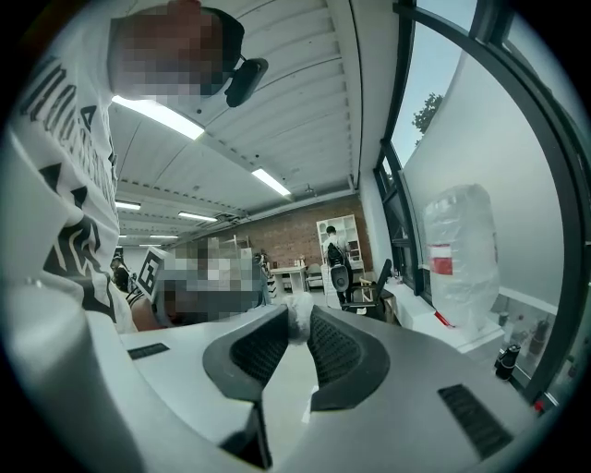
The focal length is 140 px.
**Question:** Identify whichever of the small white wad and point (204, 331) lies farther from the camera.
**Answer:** small white wad

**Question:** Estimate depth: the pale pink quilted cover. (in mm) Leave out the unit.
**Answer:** no pale pink quilted cover in this image

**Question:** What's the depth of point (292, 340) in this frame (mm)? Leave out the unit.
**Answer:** 97

